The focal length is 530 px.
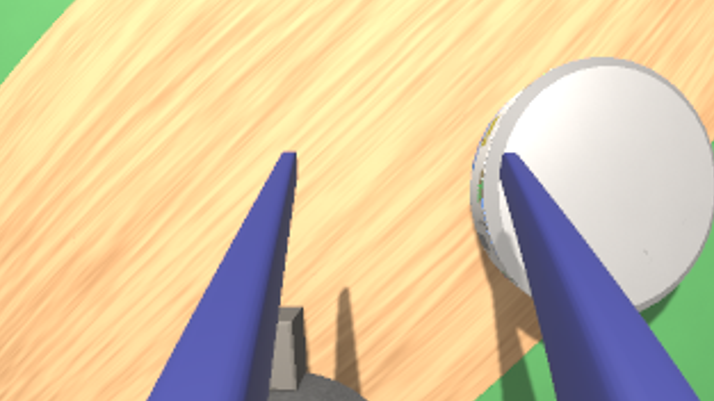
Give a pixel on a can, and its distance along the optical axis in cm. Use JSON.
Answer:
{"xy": [605, 172], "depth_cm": 15.0}

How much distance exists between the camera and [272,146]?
19.1 centimetres

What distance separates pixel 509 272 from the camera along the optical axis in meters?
0.156

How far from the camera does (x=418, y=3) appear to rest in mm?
187

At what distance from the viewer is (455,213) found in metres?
0.188

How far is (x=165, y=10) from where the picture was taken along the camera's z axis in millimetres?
193

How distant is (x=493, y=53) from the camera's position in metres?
0.185

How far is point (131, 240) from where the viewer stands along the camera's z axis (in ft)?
0.642

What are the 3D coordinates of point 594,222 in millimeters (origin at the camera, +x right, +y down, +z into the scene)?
(72, 8, 150)

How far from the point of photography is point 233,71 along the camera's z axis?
19.2cm
